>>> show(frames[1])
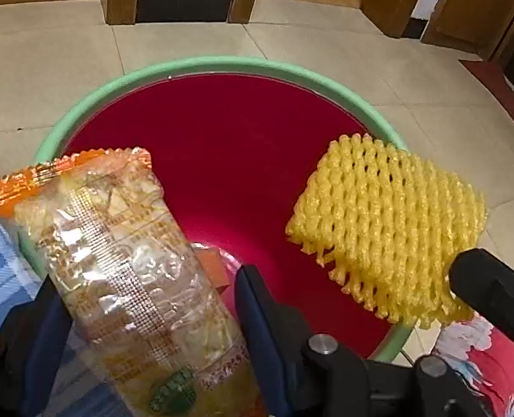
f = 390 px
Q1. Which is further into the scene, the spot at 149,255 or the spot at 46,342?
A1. It would be the spot at 149,255.

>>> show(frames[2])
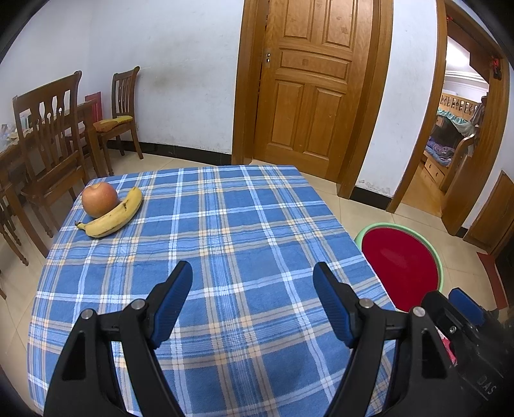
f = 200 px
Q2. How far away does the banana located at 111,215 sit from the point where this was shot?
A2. That's 25.9 centimetres.

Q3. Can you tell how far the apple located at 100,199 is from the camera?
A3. Roughly 26.7 centimetres.

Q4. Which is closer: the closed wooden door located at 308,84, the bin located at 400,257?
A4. The bin sits closer.

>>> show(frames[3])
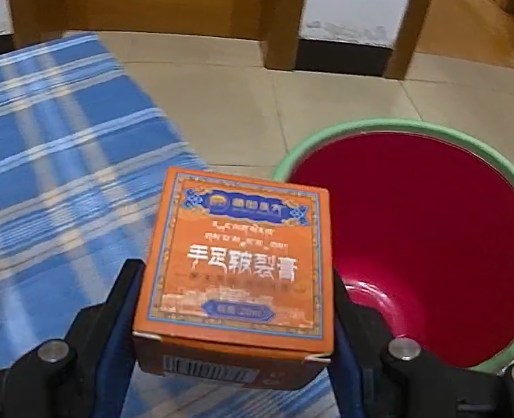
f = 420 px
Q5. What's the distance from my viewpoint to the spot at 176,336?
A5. Around 8.4 centimetres.

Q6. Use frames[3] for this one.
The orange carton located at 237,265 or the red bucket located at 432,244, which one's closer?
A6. The nearer one is the orange carton.

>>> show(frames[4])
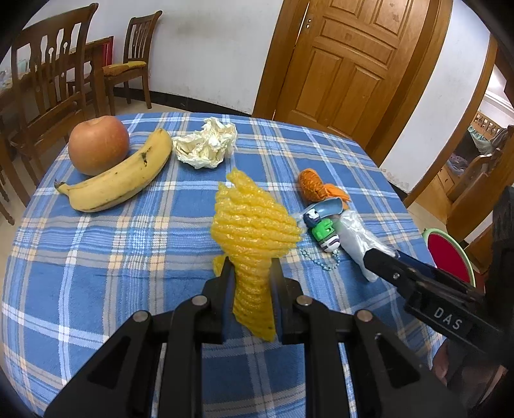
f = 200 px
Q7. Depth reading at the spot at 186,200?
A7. 17.9 centimetres or so.

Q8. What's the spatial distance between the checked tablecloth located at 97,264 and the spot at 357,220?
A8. 23.2 centimetres or so.

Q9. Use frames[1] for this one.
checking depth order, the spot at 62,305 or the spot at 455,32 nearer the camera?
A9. The spot at 62,305, I think.

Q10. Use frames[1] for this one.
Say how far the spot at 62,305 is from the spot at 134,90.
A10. That's roughly 18.3 centimetres.

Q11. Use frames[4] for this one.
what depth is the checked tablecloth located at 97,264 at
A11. 11.7 centimetres or so.

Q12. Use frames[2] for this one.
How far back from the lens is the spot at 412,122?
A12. 90.3 centimetres, roughly.

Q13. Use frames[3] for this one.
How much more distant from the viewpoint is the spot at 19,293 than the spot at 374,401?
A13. 12.4 centimetres behind.

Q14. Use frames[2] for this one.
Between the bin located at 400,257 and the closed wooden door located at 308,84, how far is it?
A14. About 134.3 centimetres, straight-line.

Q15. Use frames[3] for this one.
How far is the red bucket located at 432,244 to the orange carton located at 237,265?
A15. 39.3 centimetres or so.

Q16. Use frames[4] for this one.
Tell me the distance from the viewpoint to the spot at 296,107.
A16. 135.6 centimetres from the camera.

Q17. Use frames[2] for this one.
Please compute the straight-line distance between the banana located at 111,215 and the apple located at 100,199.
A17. The distance is about 4.8 centimetres.

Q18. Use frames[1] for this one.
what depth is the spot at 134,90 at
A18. The depth is 23.7 centimetres.

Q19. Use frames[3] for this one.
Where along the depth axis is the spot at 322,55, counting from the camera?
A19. Roughly 136.4 centimetres.

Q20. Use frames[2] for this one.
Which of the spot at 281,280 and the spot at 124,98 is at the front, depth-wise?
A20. Going with the spot at 281,280.

